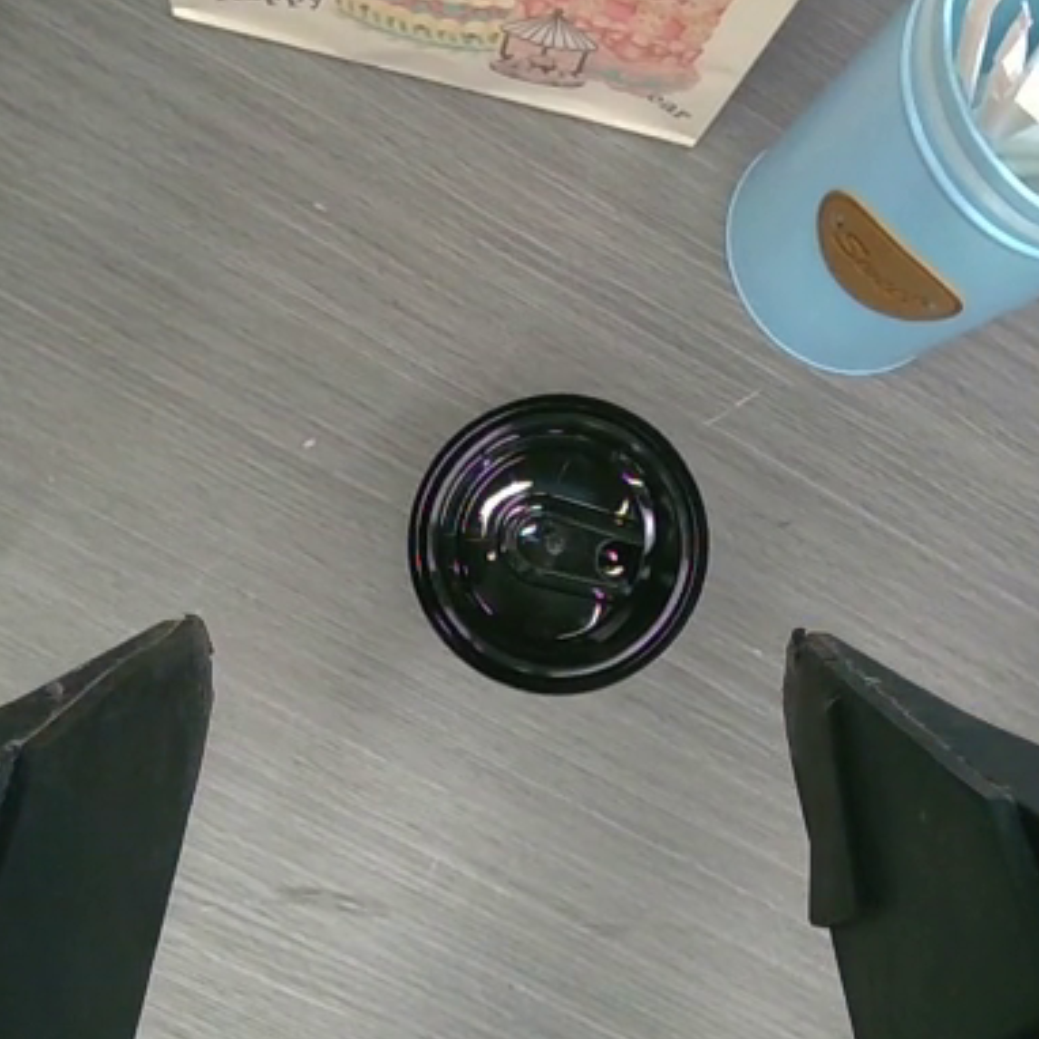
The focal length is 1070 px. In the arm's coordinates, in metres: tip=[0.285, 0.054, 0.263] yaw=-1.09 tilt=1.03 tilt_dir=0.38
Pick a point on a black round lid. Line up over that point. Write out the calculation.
Black round lid: pixel (558, 529)
Going straight down, the gripper lands at: (384, 671)
Error right in the image ≈ 0.048 m
Error up in the image ≈ 0.044 m
Image right, in the arm's axes = (cos(yaw), sin(yaw)) = (cos(-1.09), sin(-1.09)) = (0.462, -0.887)
Image up, in the arm's axes = (-sin(yaw), cos(yaw)) = (0.887, 0.462)
Move = error right × image right + error up × image up = 0.048 × (0.462, -0.887) + 0.044 × (0.887, 0.462) = (0.061, -0.022) m
Goal = tip + move = (0.285, 0.054) + (0.061, -0.022) = (0.346, 0.032) m
Distance to move = √(0.061² + (-0.022)²) = 0.065 m
Lined up to begin with (within 0.02 m)? 0.065 ≥ 0.02, so no
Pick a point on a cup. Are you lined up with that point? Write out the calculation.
Cup: pixel (885, 235)
Going straight down, the gripper lands at: (384, 671)
Error right in the image ≈ 0.145 m
Error up in the image ≈ 0.136 m
Image right, in the arm's axes = (cos(yaw), sin(yaw)) = (cos(-1.09), sin(-1.09)) = (0.462, -0.887)
Image up, in the arm's axes = (-sin(yaw), cos(yaw)) = (0.887, 0.462)
Move = error right × image right + error up × image up = 0.145 × (0.462, -0.887) + 0.136 × (0.887, 0.462) = (0.188, -0.066) m
Goal = tip + move = (0.285, 0.054) + (0.188, -0.066) = (0.473, -0.012) m
Distance to move = √(0.188² + (-0.066)²) = 0.199 m
Lined up (within 0.02 m)? 0.199 ≥ 0.02, so no
